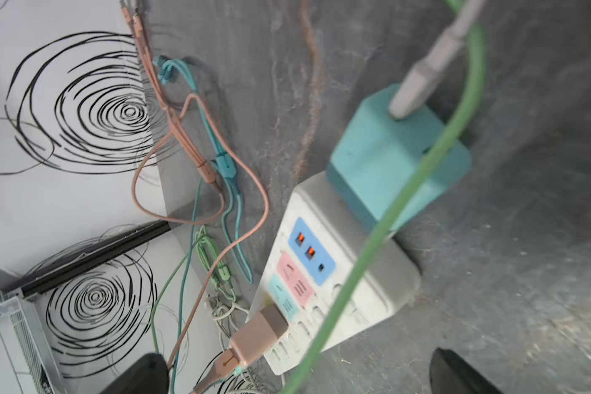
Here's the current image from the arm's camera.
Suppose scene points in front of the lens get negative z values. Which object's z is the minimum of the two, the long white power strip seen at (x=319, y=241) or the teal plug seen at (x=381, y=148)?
the long white power strip

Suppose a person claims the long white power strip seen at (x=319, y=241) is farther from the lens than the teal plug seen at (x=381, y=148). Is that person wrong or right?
right

